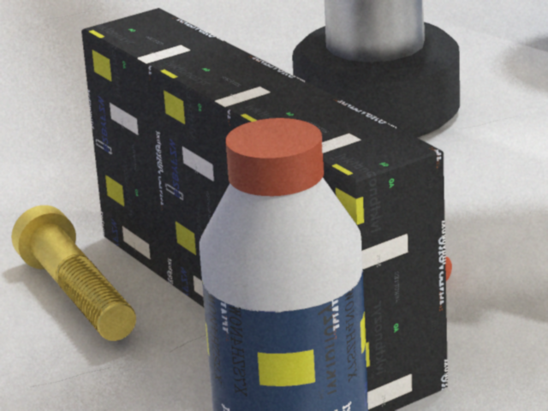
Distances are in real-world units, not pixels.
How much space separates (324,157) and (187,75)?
92 millimetres

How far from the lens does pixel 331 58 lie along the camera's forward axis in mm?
865

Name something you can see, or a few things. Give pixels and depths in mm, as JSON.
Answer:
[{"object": "bottle", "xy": [282, 279], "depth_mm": 582}, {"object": "bolt", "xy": [71, 270], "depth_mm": 728}]

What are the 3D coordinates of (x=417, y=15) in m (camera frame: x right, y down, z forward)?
(0.065, -0.086, 0.860)

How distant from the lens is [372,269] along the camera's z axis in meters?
0.63

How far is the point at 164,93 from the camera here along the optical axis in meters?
0.71

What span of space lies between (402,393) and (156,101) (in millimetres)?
149

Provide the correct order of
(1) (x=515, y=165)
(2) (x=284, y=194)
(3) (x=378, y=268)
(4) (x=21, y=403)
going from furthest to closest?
(1) (x=515, y=165) > (4) (x=21, y=403) > (3) (x=378, y=268) > (2) (x=284, y=194)

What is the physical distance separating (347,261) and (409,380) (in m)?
0.08

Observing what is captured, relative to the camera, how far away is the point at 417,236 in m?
0.64

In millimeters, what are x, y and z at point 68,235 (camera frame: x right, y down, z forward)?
(-84, 12, 769)

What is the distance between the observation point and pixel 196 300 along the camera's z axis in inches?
28.99

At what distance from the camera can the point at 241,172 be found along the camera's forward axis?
582 mm

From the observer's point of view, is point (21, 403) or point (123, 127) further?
point (123, 127)

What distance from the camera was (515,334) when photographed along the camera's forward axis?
70.3 centimetres

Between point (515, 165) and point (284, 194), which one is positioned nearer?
point (284, 194)

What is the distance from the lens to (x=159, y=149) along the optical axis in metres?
0.72

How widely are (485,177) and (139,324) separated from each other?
184 mm
